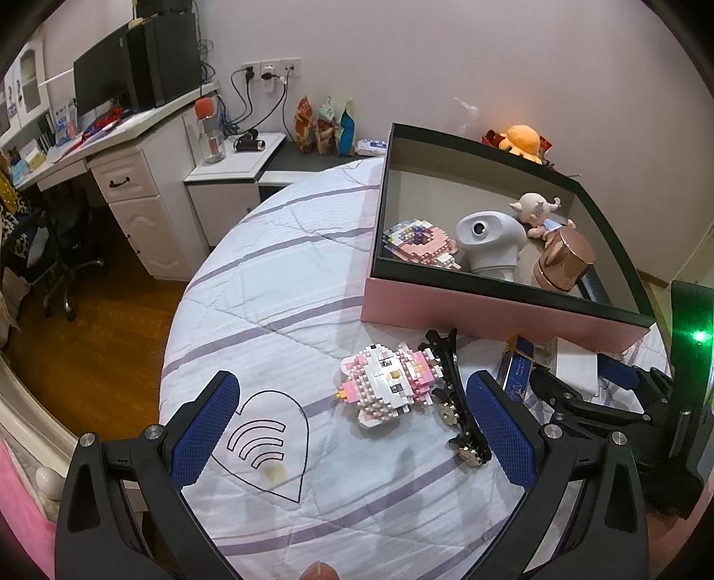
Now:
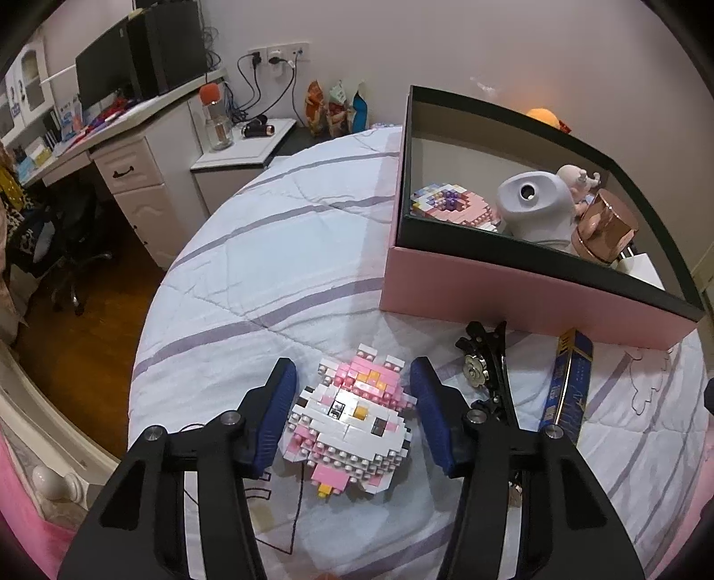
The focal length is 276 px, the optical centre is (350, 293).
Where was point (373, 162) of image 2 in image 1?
[357, 195]
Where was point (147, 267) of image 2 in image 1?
[139, 275]
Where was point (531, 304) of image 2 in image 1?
[476, 316]
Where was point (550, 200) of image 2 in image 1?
[496, 235]
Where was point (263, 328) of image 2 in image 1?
[273, 331]
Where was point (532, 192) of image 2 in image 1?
[483, 228]
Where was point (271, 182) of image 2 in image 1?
[273, 213]
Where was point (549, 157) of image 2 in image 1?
[516, 183]
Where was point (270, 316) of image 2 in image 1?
[278, 323]
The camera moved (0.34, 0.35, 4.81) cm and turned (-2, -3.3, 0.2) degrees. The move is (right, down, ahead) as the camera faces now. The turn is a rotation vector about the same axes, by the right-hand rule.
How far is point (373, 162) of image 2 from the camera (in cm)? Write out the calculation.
In image 1: (357, 195)
Lens distortion: too large to triangulate
Estimated depth ≈ 22.3 cm
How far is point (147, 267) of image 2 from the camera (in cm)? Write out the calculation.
In image 1: (139, 275)
Lens distortion: too large to triangulate
Estimated depth ≈ 112.4 cm
